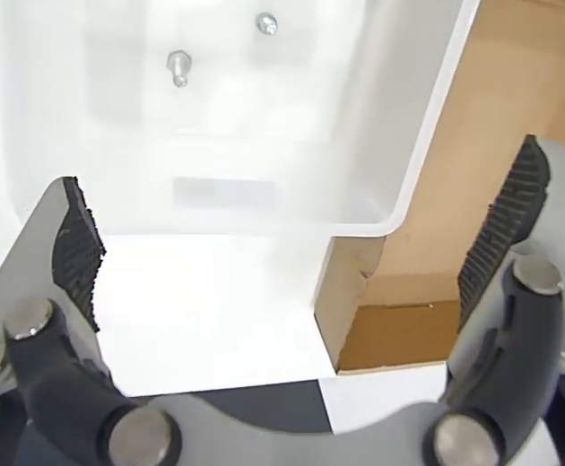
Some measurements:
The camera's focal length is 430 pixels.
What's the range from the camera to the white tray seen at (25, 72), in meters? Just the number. 0.250
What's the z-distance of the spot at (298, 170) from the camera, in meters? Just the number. 0.330
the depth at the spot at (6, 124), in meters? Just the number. 0.268
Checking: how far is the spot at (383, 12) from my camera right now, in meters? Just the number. 0.254
